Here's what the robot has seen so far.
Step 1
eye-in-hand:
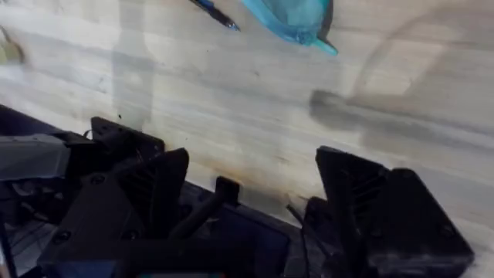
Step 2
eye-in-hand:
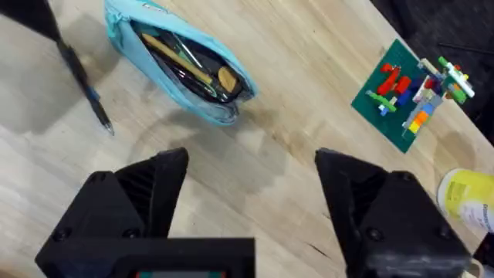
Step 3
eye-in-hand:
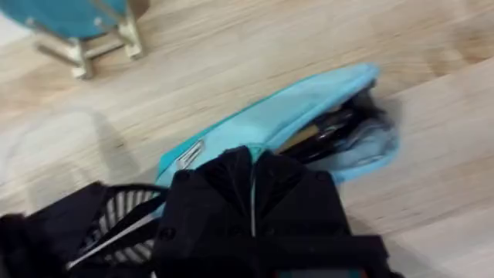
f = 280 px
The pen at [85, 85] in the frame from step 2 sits 40.4 cm from the camera.
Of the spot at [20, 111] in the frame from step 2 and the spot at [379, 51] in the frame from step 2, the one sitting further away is the spot at [379, 51] in the frame from step 2.
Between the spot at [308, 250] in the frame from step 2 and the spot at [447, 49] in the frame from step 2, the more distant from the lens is the spot at [447, 49] in the frame from step 2.
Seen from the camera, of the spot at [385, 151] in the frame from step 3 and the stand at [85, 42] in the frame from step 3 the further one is the stand at [85, 42] in the frame from step 3.
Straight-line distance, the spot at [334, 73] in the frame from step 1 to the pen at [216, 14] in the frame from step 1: 18.9 cm.
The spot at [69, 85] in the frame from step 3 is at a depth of 34.0 cm.
